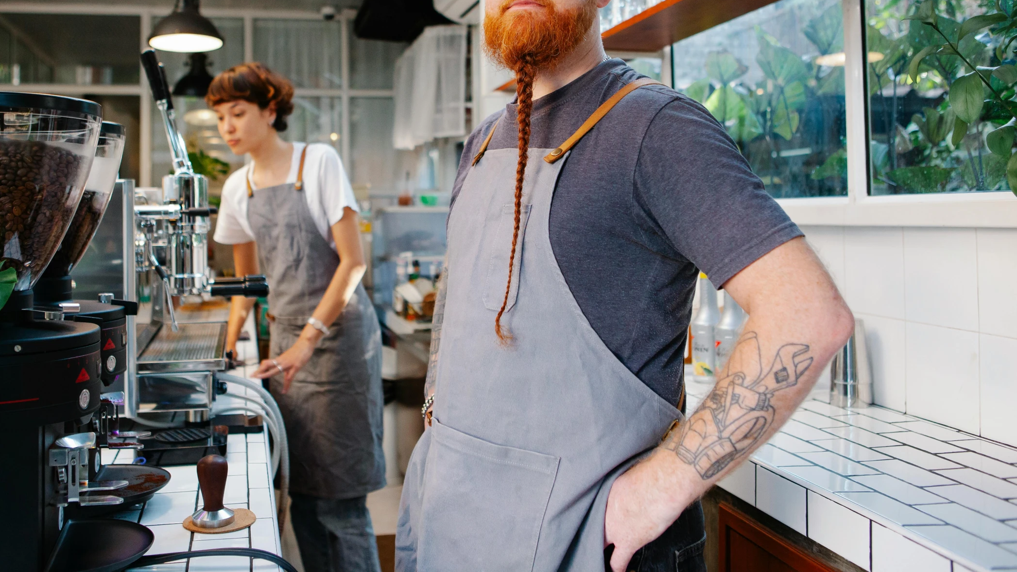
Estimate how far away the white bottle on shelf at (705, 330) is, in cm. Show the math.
Endpoints: (706, 277), (696, 375)
Real size: about 25.9 cm
Size in pixels = sqrt((706 - 696)^2 + (375 - 277)^2) = 99 px
Focal length: about 790 px
Distance = focal length * real size / size in pixels = 790 * 25.9 / 99 = 206.7 cm
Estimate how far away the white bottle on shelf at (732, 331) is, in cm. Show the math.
Endpoints: (734, 300), (715, 371)
Real size: about 17.8 cm
Size in pixels = sqrt((734 - 715)^2 + (371 - 300)^2) = 73 px
Distance = focal length * real size / size in pixels = 790 * 17.8 / 73 = 192.6 cm
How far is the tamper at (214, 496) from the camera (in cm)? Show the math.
Endpoints: (216, 454), (216, 533)
Real size: about 10.5 cm
Size in pixels = 533 - 454 = 79 px
Distance = focal length * real size / size in pixels = 790 * 10.5 / 79 = 105.0 cm
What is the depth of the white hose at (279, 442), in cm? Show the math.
Endpoints: (216, 372), (283, 531)
Real size: about 38.7 cm
Size in pixels = sqrt((283 - 216)^2 + (531 - 372)^2) = 173 px
Distance = focal length * real size / size in pixels = 790 * 38.7 / 173 = 176.7 cm
